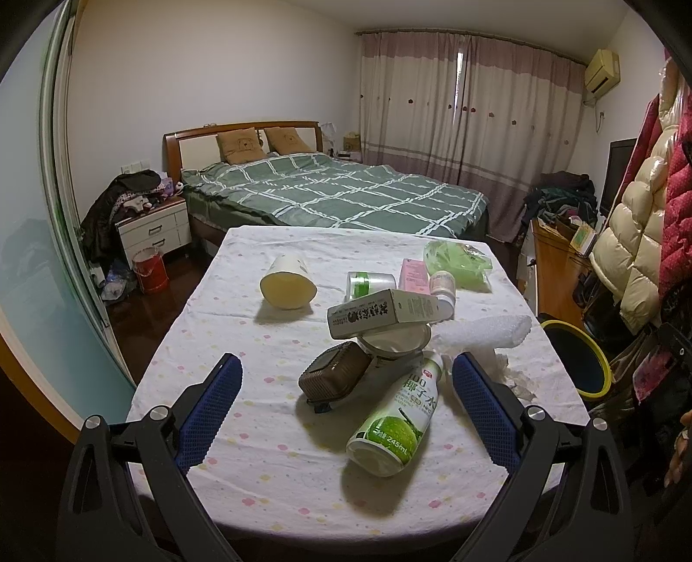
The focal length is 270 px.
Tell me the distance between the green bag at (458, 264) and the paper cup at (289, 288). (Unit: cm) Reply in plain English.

Straight line: 34 cm.

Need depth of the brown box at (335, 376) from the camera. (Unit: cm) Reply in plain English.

Looks like 23 cm.

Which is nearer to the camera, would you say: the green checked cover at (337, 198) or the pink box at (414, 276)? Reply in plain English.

I'd say the pink box.

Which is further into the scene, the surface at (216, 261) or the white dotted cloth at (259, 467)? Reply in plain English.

The surface at (216, 261) is the more distant one.

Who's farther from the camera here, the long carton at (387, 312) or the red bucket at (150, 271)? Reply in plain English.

The red bucket is further.

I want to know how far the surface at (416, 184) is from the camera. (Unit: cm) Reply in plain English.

Its depth is about 207 cm.

